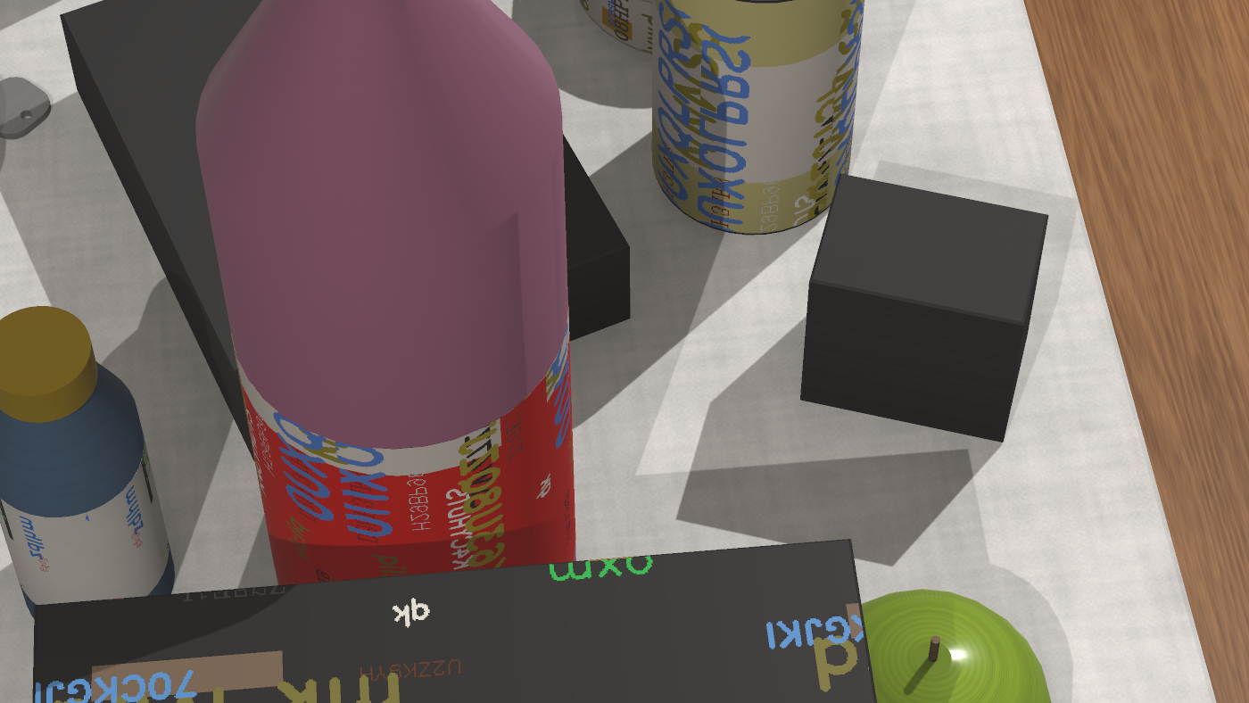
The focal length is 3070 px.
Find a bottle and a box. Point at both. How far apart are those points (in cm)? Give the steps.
Bottle: at (74, 469), depth ≈ 84.9 cm
Box: at (921, 306), depth ≈ 91.4 cm
Offset in the image plane ≈ 24.5 cm
Depth offset = 91.4 − 84.9 = 6.5 cm
Total distance = √(offset in the image plane² + depth offset²) = √(24.5² + 6.5²) = 25.3 cm
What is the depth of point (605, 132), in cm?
103.4
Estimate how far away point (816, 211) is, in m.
1.005
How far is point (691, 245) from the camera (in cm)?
100.6
